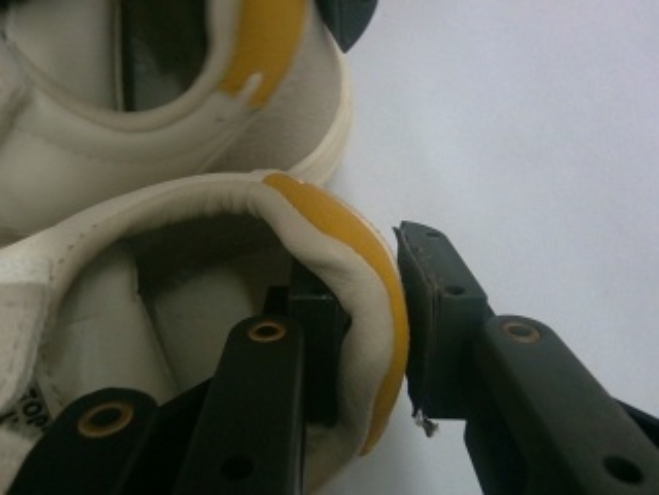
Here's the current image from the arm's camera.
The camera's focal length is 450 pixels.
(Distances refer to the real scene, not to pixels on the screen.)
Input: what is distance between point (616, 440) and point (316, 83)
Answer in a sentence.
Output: The estimated distance from point (316, 83) to point (616, 440) is 8.2 centimetres.
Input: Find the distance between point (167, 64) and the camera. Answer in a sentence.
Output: The distance between the camera and point (167, 64) comes out to 9.0 centimetres.
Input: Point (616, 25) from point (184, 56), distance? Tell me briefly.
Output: Straight-line distance, point (616, 25) to point (184, 56): 14.1 centimetres.
